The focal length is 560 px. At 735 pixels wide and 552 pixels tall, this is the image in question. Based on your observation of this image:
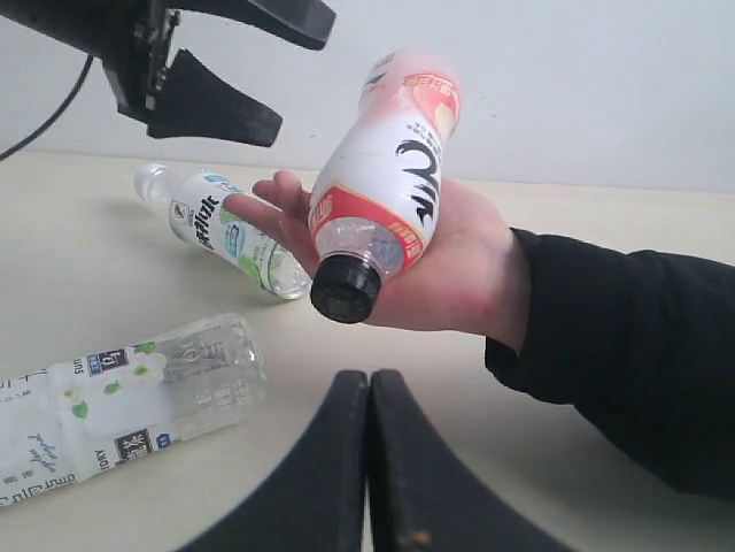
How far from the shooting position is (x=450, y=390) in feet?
1.22

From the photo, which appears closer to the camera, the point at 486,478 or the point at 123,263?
the point at 486,478

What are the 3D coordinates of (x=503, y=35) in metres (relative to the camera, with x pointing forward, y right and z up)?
(0.570, 0.138, 0.218)

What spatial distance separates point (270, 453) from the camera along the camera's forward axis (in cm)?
32.6

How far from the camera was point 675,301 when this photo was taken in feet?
0.80

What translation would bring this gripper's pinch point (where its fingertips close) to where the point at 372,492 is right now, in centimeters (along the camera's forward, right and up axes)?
(-2.1, 0.0, -0.8)

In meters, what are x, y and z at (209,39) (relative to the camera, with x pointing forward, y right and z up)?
(0.601, -0.165, 0.225)

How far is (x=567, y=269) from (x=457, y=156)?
16.14 inches

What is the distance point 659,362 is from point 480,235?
91 mm

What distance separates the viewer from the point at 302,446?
0.09 m

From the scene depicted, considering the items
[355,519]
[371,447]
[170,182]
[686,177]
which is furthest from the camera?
[686,177]

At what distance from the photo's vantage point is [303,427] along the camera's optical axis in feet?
1.13

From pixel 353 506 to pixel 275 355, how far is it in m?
0.33

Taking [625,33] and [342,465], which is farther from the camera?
[625,33]

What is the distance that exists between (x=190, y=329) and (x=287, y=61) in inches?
14.40

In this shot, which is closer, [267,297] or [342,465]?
[342,465]

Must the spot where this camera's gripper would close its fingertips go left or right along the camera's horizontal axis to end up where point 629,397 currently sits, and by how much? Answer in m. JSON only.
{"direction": "right", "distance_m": 0.113}

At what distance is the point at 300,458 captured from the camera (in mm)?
82

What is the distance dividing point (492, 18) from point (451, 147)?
139 millimetres

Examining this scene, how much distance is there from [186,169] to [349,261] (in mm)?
524

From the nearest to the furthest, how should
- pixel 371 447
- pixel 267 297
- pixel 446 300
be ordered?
pixel 371 447 < pixel 446 300 < pixel 267 297

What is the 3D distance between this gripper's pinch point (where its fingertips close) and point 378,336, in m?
0.30

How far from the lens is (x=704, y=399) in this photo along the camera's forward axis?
0.776 ft

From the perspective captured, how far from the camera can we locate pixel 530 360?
25.5cm

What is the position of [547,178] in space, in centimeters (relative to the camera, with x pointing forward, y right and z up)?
(65.1, 20.8, 8.5)

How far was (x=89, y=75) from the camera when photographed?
63.2 centimetres

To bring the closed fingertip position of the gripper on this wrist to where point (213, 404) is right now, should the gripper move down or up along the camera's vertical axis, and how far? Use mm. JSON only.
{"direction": "down", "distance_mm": 52}
